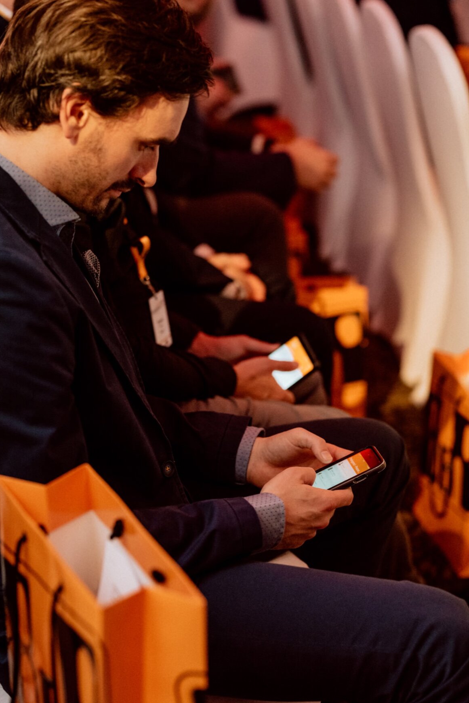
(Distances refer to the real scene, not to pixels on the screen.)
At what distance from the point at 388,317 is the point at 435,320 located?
36 cm

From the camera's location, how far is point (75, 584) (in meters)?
0.70

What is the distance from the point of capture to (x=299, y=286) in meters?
2.45

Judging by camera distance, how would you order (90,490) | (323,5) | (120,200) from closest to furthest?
(90,490) → (120,200) → (323,5)

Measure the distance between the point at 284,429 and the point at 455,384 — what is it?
0.50 m

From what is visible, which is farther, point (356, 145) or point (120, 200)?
point (356, 145)

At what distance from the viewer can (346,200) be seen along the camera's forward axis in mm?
3213

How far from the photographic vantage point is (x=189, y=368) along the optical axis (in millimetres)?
1603

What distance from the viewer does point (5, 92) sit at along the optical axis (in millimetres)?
1044

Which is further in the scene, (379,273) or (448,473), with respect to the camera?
(379,273)

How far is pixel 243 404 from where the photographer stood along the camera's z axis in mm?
1604

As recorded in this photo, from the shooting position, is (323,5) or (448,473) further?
(323,5)

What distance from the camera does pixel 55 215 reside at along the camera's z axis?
1035mm

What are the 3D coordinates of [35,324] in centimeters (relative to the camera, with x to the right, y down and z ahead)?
(-24, -3, 91)

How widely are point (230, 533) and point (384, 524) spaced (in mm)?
485

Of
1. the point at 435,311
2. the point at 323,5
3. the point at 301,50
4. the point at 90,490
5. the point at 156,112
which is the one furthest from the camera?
the point at 301,50

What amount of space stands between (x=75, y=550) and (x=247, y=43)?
419 cm

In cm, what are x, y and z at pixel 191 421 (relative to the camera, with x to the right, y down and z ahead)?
(-8, 13, 139)

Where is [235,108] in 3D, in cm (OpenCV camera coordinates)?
(1, -142, 449)

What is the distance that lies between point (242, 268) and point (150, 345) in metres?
0.81

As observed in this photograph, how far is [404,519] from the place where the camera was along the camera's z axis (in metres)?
1.97

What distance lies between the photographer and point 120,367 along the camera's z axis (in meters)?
1.08

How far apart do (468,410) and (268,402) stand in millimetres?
436
